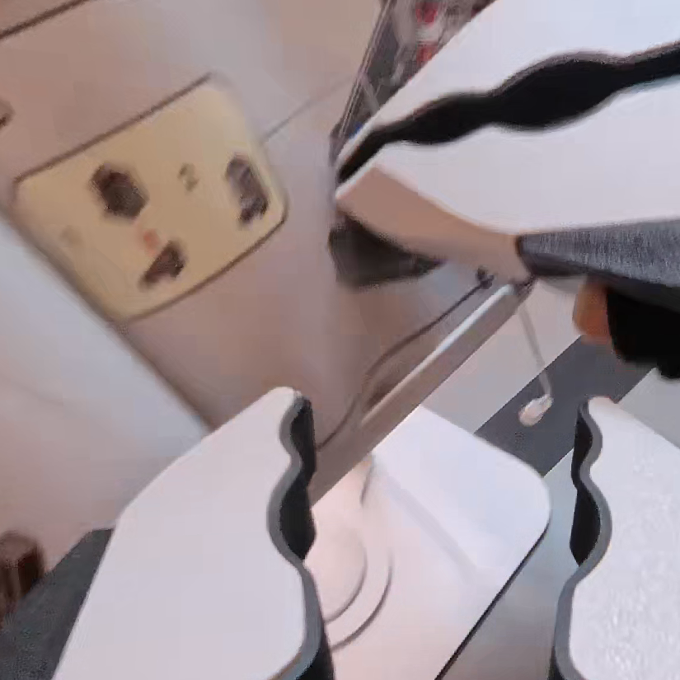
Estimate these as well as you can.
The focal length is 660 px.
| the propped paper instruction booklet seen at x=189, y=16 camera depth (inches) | 5.8 |
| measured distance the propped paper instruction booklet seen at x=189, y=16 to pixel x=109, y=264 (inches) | 2.0 |
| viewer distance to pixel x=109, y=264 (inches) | 5.6 |
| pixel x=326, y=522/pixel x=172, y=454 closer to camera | pixel x=172, y=454 |
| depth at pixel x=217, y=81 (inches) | 6.0 |
